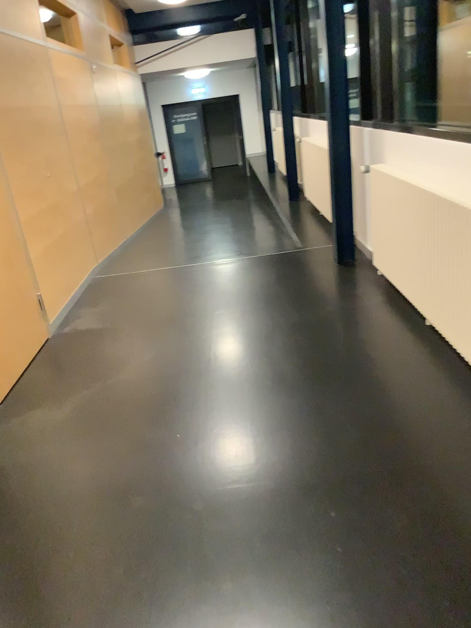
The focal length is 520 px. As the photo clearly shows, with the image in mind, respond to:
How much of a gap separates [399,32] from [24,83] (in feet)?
9.25

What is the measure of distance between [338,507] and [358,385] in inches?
33.4

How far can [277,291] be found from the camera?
3.97 metres

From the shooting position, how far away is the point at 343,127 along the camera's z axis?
3984 mm

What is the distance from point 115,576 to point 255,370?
138 centimetres

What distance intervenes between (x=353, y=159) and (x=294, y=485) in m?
3.07

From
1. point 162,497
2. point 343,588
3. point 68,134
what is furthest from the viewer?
point 68,134

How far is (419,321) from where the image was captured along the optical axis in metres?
3.19

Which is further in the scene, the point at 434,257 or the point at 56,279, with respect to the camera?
the point at 56,279

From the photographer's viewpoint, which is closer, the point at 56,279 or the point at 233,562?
the point at 233,562

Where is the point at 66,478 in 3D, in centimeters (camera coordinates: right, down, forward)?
(-71, 73, 222)

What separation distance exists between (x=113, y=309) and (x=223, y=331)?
111cm

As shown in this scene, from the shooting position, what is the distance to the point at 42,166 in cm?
409

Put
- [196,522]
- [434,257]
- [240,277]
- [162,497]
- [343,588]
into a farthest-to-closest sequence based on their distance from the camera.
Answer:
[240,277] → [434,257] → [162,497] → [196,522] → [343,588]

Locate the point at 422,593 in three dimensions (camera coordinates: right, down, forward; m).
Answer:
(0.54, 0.83, 1.50)

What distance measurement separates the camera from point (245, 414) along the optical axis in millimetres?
2496

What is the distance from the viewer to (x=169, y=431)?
8.04ft

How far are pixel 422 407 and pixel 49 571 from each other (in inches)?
64.8

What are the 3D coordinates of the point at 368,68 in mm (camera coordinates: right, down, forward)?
(1060, -1891, 4137)

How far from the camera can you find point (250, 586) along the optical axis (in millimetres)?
1604

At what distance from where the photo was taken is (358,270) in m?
4.25

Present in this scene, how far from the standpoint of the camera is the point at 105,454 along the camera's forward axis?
2350 millimetres
